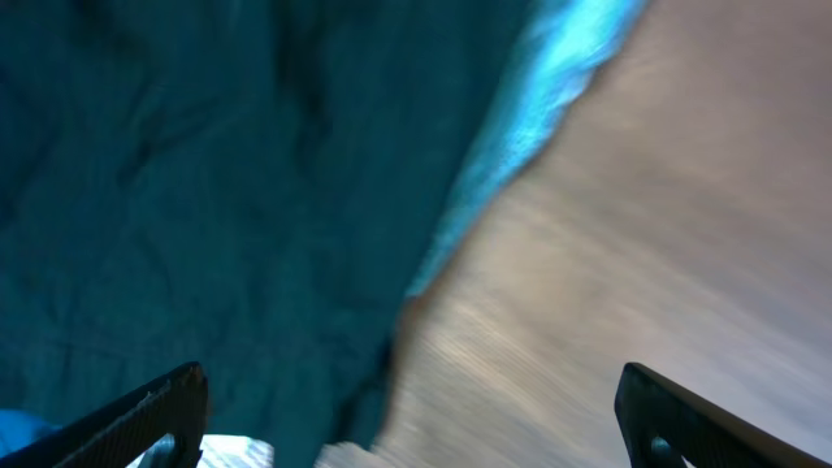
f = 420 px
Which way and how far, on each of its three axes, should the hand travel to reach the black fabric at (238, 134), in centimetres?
left 8.7 centimetres; up 2.6 centimetres; forward 13.5 centimetres
